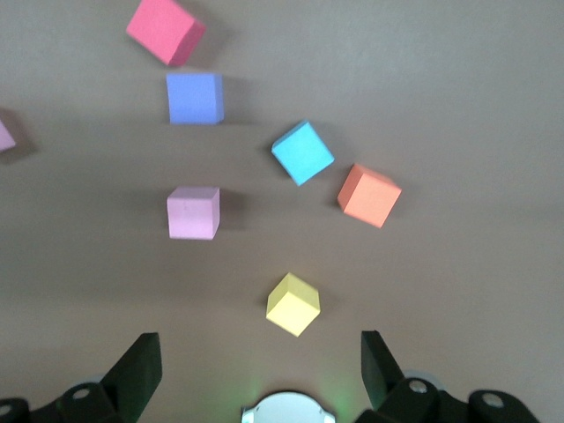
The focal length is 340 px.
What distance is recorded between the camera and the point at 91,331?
62.6 cm

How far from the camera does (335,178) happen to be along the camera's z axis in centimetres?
51.3

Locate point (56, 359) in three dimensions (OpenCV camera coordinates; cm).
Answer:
(-43.8, 28.4, 65.1)

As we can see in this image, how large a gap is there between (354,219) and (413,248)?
0.112 meters

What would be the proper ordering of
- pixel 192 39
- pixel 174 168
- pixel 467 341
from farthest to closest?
pixel 467 341, pixel 174 168, pixel 192 39

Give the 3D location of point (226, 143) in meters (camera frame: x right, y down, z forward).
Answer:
(-0.083, -0.102, 0.498)

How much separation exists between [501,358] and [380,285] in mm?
290

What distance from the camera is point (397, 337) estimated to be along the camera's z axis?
0.617 m

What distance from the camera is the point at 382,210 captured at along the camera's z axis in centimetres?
46.4

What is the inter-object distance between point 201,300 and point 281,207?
8.86 inches

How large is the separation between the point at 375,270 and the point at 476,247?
165 mm

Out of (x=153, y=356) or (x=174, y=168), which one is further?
(x=174, y=168)

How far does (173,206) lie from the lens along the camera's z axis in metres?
0.472

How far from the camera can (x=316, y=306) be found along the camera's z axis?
539 mm

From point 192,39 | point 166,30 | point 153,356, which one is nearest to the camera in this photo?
point 153,356

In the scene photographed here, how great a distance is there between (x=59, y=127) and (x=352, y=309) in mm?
546

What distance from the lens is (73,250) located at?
1.855 feet

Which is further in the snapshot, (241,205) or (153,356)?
(241,205)

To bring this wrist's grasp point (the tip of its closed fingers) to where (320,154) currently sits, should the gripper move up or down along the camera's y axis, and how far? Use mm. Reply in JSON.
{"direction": "up", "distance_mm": 135}

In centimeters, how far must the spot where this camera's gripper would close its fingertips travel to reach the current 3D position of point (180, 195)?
36.1

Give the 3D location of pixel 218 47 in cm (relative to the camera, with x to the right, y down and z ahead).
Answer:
(-8.7, -22.1, 45.2)

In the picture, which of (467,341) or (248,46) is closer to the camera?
(248,46)

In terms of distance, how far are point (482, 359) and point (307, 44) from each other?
629 mm

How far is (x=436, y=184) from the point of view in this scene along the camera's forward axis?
1.682ft

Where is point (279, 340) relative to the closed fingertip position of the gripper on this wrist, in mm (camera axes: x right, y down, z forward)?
(3, 175, 461)

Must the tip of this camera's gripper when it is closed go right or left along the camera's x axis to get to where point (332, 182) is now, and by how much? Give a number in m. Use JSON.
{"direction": "right", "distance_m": 0.084}

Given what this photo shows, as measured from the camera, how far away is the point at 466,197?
0.519 m
